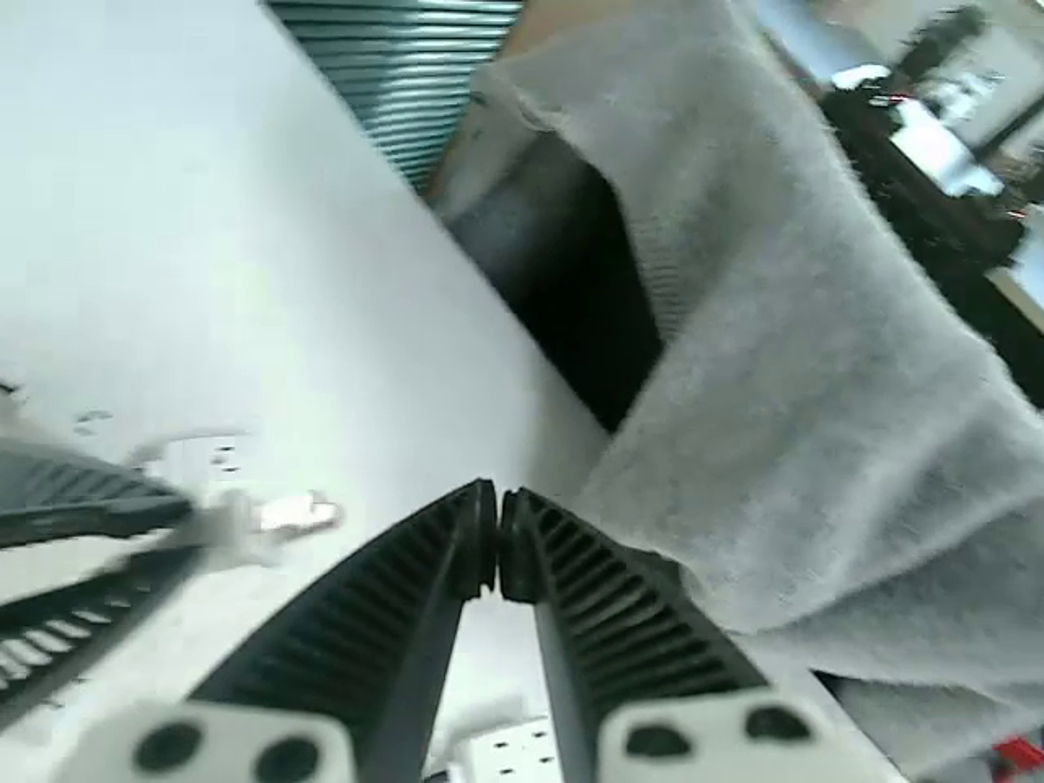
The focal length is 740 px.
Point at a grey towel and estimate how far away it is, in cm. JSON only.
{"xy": [824, 447], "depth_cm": 32.4}
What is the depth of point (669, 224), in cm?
40.0
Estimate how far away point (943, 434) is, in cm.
30.7
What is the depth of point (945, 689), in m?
0.398
